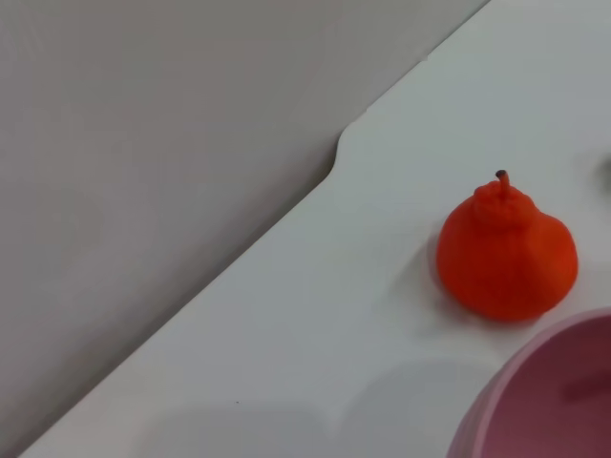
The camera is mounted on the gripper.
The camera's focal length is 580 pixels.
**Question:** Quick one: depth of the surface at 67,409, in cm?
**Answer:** Its depth is about 39.5 centimeters.

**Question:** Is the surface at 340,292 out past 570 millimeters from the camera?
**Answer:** no

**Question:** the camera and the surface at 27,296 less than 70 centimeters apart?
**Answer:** yes

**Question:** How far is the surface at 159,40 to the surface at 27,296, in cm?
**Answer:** My estimate is 15.6 centimeters.

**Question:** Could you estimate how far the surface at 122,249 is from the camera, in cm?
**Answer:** Its depth is about 36.0 centimeters.

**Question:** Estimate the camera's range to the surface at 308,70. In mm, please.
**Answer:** About 414 millimeters from the camera.

